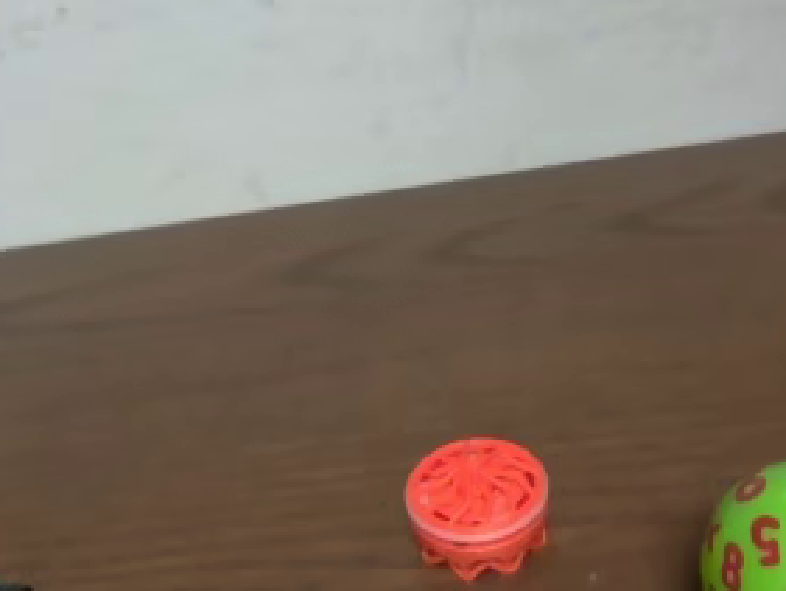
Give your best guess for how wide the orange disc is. Approximately 4.9 centimeters
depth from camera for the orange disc Approximately 32.1 centimeters
